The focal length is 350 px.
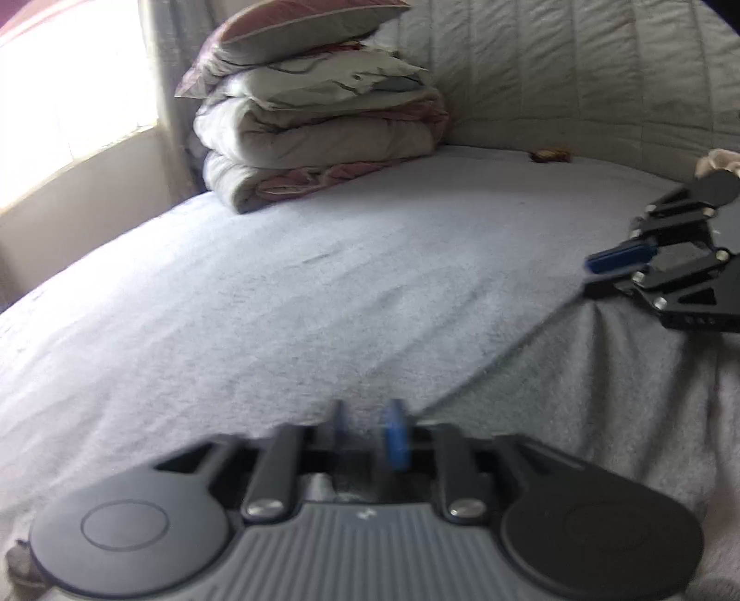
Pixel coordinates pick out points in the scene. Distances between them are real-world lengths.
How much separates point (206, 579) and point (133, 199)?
2.381m

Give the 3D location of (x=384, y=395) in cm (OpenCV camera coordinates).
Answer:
(0.9, 3.6, 17.8)

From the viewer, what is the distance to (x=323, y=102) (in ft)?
1.766

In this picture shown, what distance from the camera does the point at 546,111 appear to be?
547 millimetres

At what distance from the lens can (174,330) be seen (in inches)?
11.41

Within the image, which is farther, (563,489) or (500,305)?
(500,305)

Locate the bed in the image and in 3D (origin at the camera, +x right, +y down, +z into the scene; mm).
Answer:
(277,277), at (-88, -48, 329)

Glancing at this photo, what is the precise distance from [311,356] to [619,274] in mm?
213

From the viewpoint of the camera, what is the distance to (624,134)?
429 mm

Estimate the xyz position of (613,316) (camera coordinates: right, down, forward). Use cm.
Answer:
(16.2, -0.7, 18.5)

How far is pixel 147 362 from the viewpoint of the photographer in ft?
0.834

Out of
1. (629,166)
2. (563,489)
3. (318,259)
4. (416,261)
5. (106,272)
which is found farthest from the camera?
(106,272)

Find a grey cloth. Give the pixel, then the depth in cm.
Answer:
(577,370), 15.9 cm

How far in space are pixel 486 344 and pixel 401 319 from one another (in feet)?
0.202

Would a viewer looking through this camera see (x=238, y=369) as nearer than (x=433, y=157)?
Yes

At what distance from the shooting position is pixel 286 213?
531 millimetres

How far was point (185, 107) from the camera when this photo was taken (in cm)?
156.6

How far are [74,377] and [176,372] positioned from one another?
0.164 metres

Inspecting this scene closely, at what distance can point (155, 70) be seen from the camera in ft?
4.394
